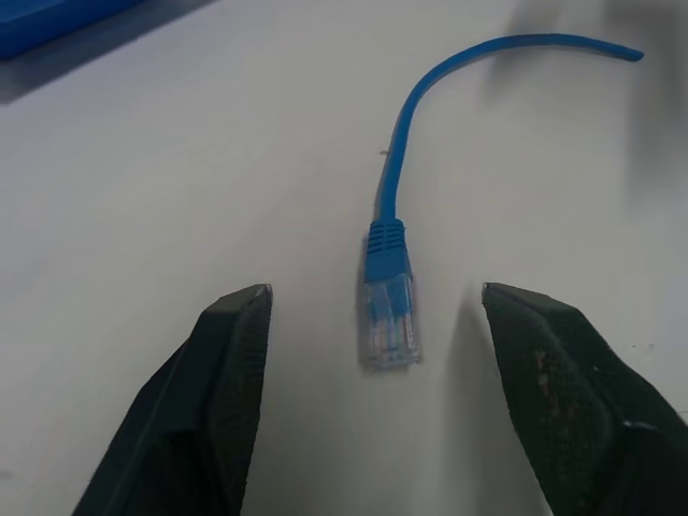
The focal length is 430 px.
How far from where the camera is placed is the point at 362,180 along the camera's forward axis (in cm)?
13.5

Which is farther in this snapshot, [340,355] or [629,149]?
[629,149]

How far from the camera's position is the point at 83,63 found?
0.171 meters

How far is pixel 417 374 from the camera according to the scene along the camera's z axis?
0.332 ft

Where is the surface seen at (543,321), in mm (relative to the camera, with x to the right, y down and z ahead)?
(35, 11, 74)

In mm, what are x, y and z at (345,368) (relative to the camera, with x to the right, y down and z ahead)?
(0, 26, 101)

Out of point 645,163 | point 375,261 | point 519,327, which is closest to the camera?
point 519,327

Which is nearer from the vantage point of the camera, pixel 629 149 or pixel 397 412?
pixel 397 412

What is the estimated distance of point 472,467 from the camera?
0.294ft

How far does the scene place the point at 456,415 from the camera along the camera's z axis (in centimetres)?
9.6

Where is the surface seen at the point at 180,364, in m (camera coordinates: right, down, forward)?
(-0.026, 0.017, 0.067)

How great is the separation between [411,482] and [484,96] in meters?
0.143

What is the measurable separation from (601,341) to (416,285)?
51 mm

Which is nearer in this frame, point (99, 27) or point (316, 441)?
point (316, 441)

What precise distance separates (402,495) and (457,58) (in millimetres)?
166

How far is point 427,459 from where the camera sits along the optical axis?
0.090 m

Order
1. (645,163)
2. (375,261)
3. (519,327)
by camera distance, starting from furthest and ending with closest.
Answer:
(645,163) → (375,261) → (519,327)

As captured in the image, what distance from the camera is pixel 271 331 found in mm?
103

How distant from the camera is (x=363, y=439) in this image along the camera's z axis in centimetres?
9.2

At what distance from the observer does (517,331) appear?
0.085 m

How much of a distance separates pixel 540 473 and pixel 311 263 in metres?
0.071

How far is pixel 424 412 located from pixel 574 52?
0.599 ft

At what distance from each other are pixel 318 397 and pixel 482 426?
0.122 ft
